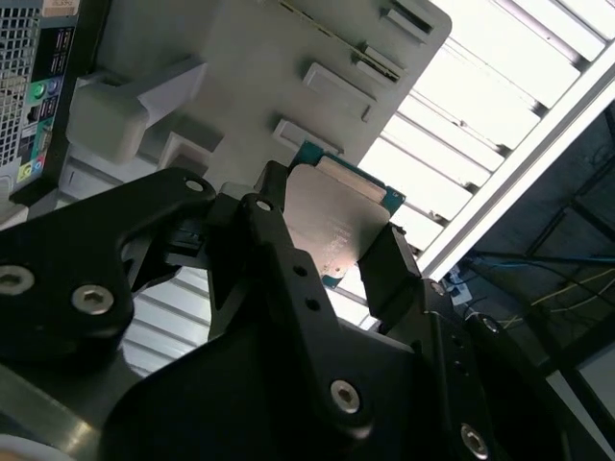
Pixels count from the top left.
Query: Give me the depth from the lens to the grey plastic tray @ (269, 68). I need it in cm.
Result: I'd estimate 28.4 cm.
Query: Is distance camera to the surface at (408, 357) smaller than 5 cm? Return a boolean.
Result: False
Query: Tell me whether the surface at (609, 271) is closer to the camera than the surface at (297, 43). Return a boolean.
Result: False
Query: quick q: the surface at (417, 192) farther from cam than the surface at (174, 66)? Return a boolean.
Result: True
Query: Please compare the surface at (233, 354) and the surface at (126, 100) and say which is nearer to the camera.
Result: The surface at (233, 354) is in front.
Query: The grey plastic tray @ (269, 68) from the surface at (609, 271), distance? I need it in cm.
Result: About 155.3 cm apart.
